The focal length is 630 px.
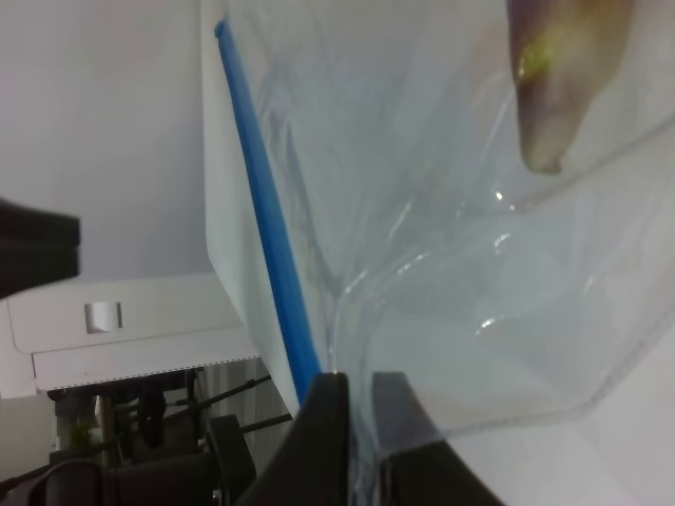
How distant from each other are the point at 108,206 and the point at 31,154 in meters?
0.120

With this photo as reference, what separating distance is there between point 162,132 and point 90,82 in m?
0.106

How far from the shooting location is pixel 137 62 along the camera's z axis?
2.415 ft

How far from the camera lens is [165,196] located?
874mm

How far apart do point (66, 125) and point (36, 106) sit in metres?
0.039

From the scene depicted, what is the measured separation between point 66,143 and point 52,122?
3.2cm

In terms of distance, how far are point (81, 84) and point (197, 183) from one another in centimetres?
20.3

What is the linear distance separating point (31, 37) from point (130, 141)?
16.4 cm

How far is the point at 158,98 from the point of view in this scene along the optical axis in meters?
0.774

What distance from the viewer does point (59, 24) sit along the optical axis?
2.227 ft

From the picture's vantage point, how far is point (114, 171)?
81.7 cm

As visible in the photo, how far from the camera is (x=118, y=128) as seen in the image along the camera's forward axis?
780 mm

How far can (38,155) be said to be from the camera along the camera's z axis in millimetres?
763

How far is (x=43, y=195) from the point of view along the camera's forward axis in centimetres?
80.1

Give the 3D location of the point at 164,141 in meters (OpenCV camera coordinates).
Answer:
(-0.219, -0.148, 0.816)

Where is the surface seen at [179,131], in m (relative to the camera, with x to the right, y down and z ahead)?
(-0.198, -0.161, 0.814)

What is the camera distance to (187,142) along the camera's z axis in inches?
32.66

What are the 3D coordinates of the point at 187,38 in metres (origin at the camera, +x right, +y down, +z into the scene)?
(-0.171, -0.252, 0.739)
